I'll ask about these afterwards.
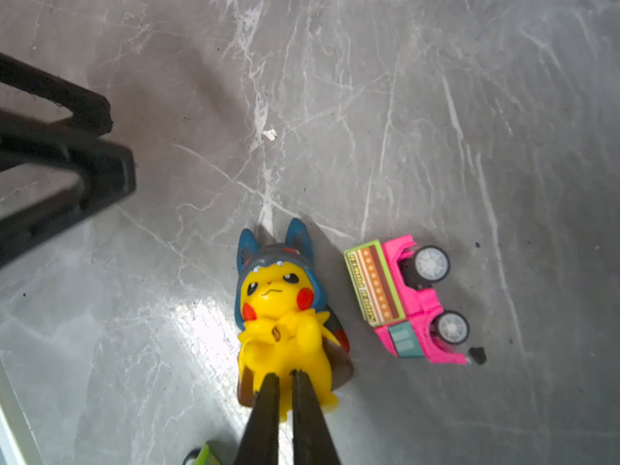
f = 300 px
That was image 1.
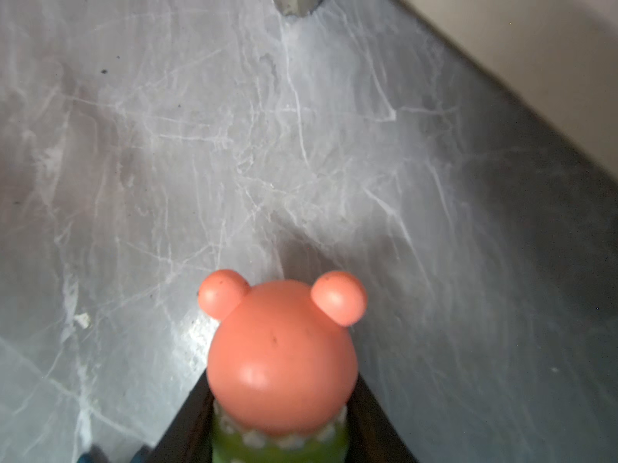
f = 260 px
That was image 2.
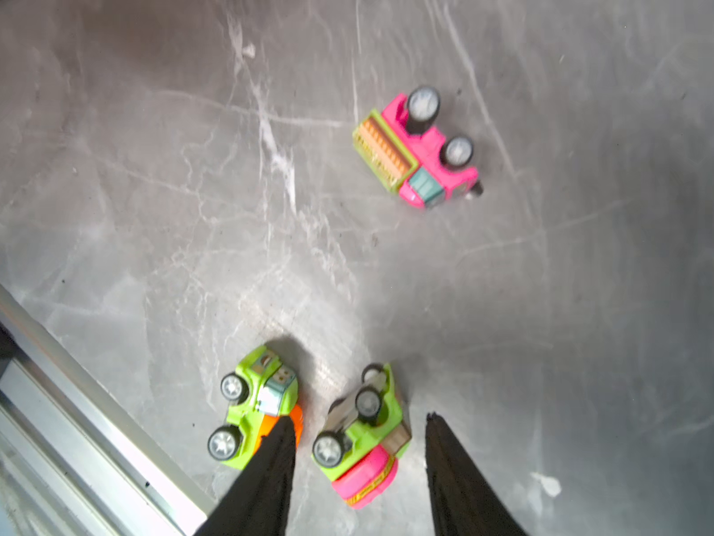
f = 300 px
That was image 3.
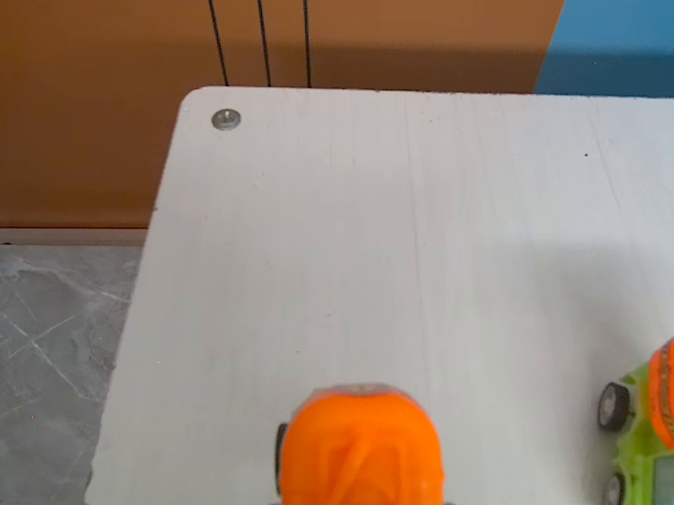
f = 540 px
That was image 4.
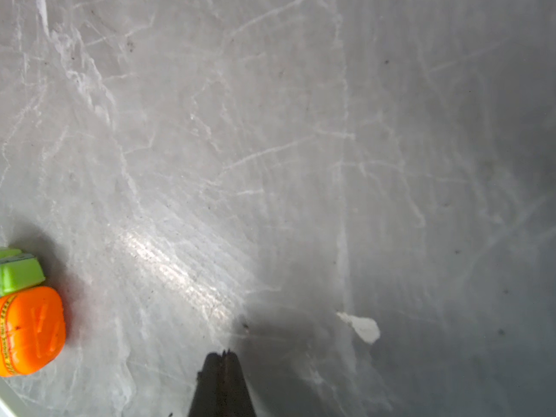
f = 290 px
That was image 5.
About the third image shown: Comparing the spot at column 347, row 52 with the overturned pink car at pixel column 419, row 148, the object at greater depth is the spot at column 347, row 52.
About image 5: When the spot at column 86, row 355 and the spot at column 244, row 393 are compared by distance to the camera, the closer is the spot at column 244, row 393.
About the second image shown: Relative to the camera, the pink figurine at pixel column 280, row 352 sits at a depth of 6.2 centimetres.
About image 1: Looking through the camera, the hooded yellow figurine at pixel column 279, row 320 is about 10.6 centimetres away.
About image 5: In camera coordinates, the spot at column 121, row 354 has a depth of 11.2 centimetres.
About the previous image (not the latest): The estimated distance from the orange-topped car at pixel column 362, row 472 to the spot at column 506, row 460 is 9.5 centimetres.
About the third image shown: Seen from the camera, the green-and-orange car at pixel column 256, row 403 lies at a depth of 13.5 centimetres.
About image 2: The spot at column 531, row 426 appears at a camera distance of 10.1 centimetres.
